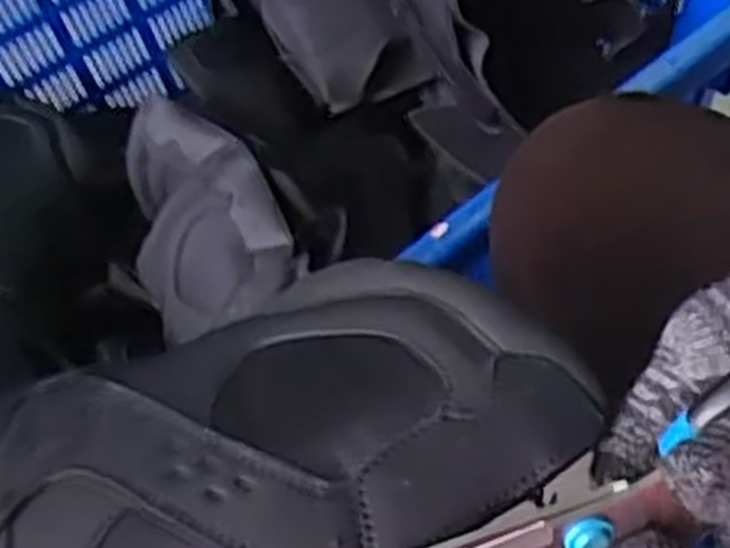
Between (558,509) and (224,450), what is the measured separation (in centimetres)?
9.2

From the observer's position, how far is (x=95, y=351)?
0.761 metres

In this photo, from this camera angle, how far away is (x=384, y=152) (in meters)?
0.810

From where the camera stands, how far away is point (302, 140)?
83.2cm

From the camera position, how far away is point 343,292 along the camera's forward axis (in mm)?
339

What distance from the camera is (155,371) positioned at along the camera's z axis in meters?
0.336

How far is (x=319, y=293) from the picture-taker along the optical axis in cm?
34.4

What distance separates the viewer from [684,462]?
0.240m

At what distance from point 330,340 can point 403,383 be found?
0.032m

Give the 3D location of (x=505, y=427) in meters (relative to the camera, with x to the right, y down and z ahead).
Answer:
(0.039, 0.042, 0.293)

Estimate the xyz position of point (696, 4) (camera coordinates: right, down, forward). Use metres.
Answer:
(0.236, -0.193, 0.744)

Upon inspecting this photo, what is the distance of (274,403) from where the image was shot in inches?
12.29

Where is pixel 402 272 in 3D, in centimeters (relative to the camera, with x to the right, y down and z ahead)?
(1.2, 0.0, 33.5)

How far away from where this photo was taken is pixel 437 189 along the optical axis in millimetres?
800

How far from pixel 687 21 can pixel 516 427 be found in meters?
0.546
